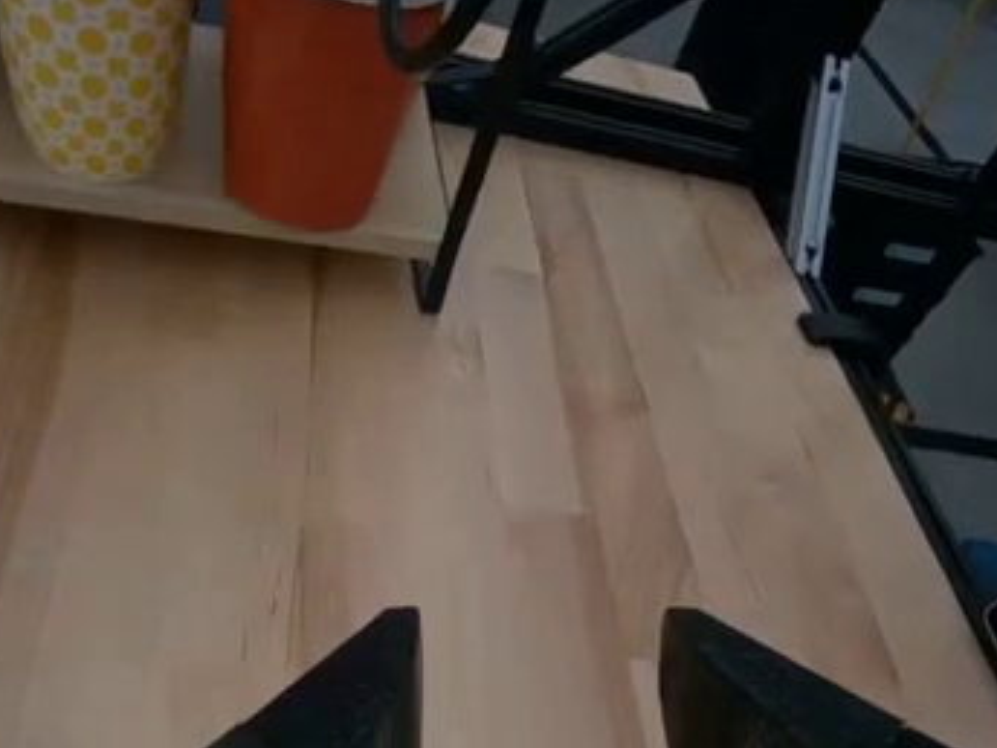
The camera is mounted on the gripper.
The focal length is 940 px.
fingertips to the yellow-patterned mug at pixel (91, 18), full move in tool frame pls left by 16.9 centimeters / up by 11.0 centimeters / forward by 33.0 centimeters
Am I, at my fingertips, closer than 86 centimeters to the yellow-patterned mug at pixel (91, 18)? yes
